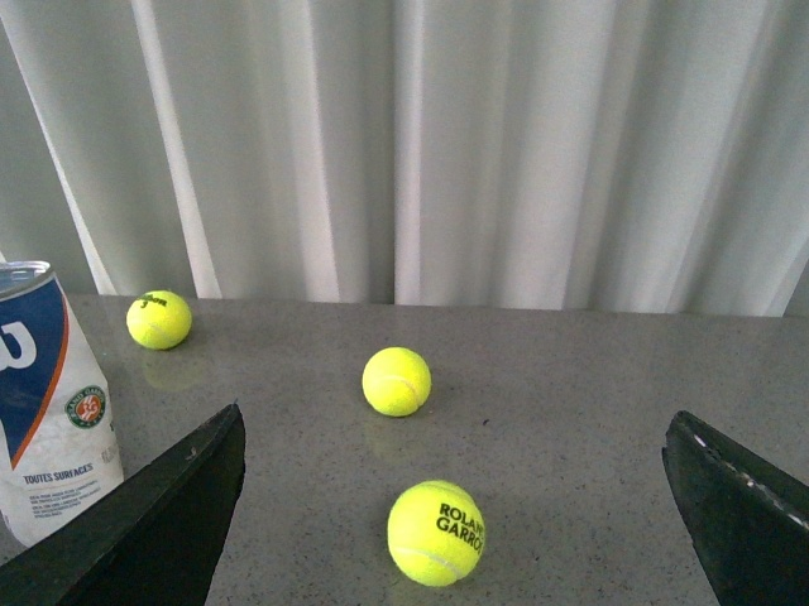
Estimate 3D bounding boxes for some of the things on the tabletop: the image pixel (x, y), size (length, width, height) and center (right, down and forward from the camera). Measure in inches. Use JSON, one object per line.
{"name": "yellow tennis ball", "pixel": [437, 535], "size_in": [2.3, 2.2, 2.4], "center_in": [0.9, 6.7, 13.7]}

